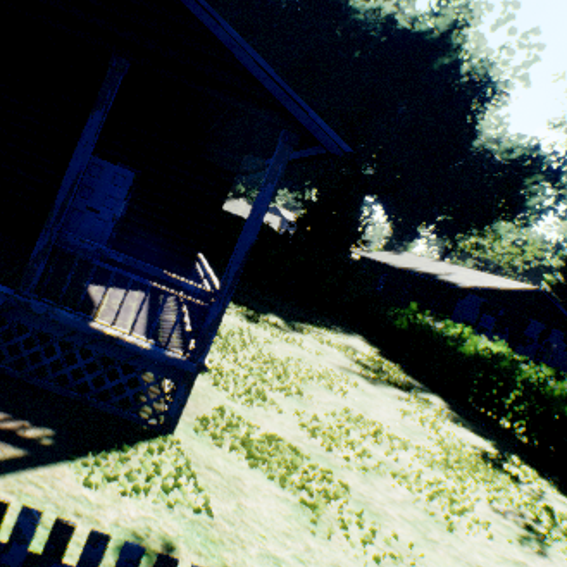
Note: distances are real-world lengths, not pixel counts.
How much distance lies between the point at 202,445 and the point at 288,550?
2.00m

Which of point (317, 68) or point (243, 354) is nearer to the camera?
point (243, 354)

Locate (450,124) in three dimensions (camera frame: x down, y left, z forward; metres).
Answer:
(-11.24, -11.44, 39.10)

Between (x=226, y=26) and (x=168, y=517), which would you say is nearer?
(x=168, y=517)

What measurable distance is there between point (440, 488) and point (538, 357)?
40.4 m

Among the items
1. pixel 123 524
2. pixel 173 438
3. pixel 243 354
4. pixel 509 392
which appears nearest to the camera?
pixel 123 524

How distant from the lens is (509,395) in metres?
20.0

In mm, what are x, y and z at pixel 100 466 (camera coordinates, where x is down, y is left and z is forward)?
(1990, 2055, 6236)

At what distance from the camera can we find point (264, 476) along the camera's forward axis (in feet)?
26.3

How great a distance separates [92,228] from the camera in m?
11.7

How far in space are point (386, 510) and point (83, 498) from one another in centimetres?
493

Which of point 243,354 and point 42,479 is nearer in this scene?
point 42,479

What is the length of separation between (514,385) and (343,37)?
26.5 m

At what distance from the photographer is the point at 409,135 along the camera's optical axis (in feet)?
126

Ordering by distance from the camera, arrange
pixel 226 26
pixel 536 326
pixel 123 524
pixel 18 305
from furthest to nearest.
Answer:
pixel 536 326 > pixel 18 305 > pixel 226 26 > pixel 123 524

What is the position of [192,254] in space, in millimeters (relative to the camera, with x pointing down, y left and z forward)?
(-706, 2100, 12338)

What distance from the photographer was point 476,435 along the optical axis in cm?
1745

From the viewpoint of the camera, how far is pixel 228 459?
798 cm

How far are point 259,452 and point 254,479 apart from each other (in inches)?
36.8

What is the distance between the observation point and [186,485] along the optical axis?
676cm

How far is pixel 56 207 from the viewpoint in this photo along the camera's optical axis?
6868 millimetres

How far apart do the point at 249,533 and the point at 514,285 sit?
39879 mm

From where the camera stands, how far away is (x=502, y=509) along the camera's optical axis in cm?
1140
